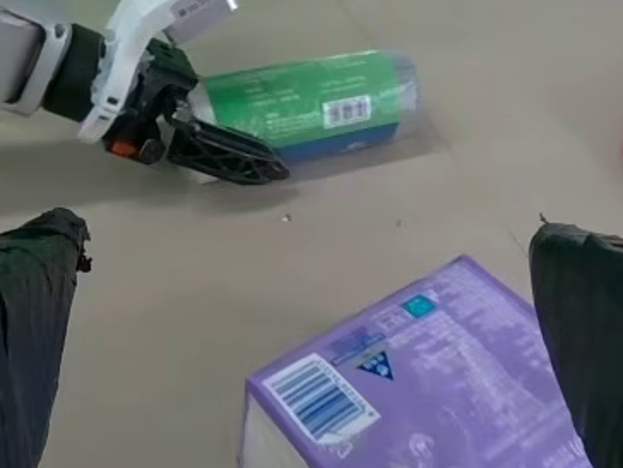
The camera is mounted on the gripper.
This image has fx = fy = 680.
Prompt: As seen in the photo, which lies farther from the camera: pixel [192, 223] or pixel [298, 427]?
Response: Pixel [192, 223].

Prompt: Which is closer: pixel [389, 78], pixel [204, 11]?
Response: Pixel [204, 11].

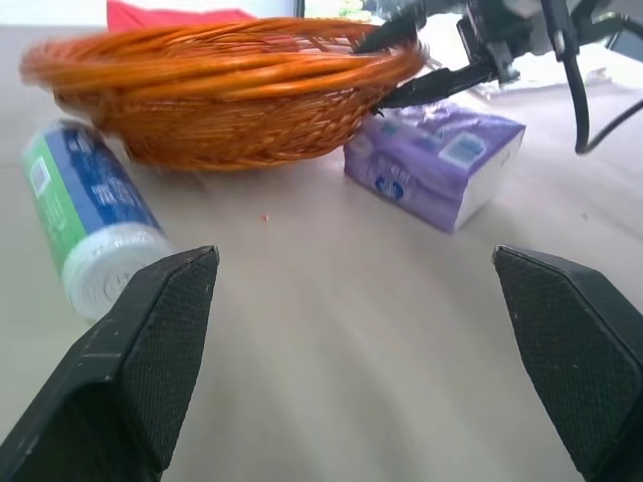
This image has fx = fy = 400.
Prompt: As seen in the photo, which lies farther from the camera: pixel [242, 163] or pixel [359, 174]?
Response: Pixel [359, 174].

Prompt: Which is closer: pixel [149, 449], pixel [533, 244]?
Response: Pixel [149, 449].

